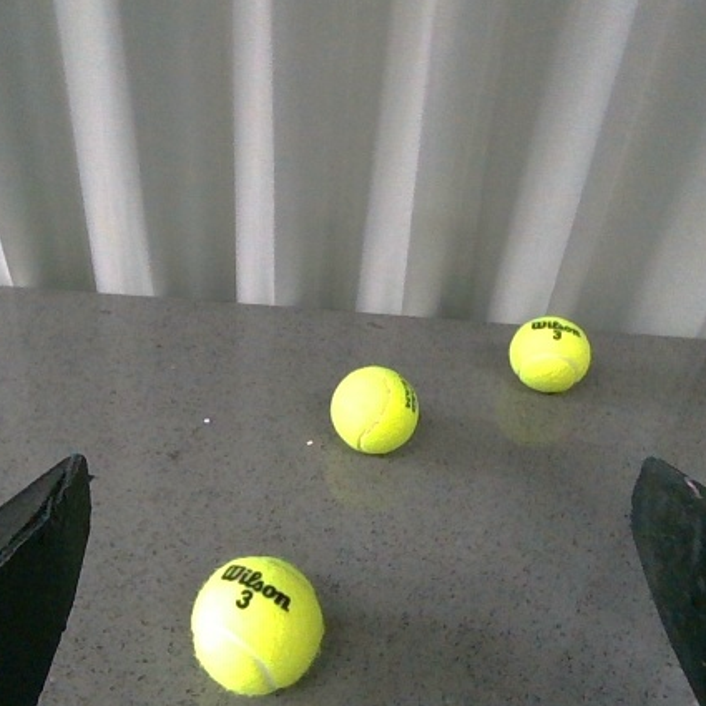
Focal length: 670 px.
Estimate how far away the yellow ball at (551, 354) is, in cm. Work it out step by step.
Real size: about 6.7 cm
Opposite edges: (510, 354), (590, 354)
Size in pixels = 590 - 510 = 80 px
Distance = focal length * real size / size in pixels = 670 * 6.7 / 80 = 56.1 cm
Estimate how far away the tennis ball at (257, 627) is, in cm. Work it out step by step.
Real size: about 6.6 cm
Opposite edges: (257, 557), (257, 695)
Size in pixels = 695 - 557 = 138 px
Distance = focal length * real size / size in pixels = 670 * 6.6 / 138 = 32.0 cm
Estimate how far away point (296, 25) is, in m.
0.568
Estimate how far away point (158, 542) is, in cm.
43.3
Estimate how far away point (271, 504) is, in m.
0.469
